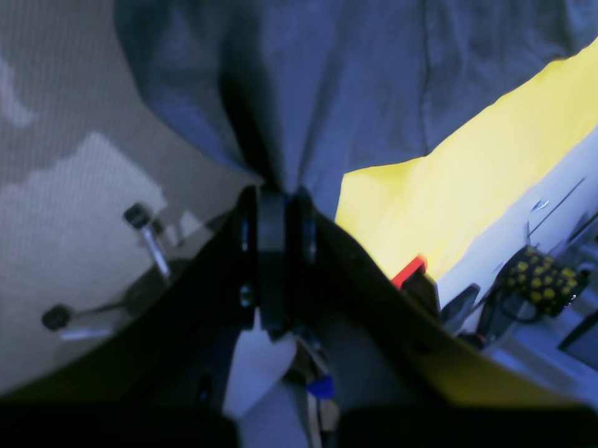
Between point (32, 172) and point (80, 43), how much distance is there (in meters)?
0.285

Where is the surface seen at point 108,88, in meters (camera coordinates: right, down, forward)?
(-0.406, -0.289, 0.701)

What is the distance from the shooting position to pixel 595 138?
0.474 m

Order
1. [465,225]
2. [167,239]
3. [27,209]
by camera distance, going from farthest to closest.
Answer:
1. [167,239]
2. [27,209]
3. [465,225]

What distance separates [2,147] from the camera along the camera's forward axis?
63.8 centimetres

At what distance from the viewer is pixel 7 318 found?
81.3 cm

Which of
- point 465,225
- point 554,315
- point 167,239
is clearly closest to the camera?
point 465,225

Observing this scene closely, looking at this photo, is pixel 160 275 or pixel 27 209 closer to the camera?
pixel 27 209

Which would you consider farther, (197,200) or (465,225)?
(197,200)

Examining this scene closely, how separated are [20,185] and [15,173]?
30 millimetres

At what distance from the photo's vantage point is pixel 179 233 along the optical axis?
1005 millimetres

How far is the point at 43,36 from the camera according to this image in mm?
597

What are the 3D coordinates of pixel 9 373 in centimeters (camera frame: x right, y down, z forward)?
(-80.3, 41.4, 89.1)

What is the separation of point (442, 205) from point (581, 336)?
2.488ft

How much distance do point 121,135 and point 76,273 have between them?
0.394m

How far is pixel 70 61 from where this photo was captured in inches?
25.10

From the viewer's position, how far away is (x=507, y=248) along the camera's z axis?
510 mm

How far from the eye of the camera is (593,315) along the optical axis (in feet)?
2.505

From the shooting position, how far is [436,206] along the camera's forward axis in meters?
0.315

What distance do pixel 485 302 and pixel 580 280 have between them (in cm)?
14.2

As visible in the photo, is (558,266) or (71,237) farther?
(71,237)

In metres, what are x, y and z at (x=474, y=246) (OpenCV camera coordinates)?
(0.209, 0.027, 0.421)

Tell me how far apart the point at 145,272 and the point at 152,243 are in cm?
13.9
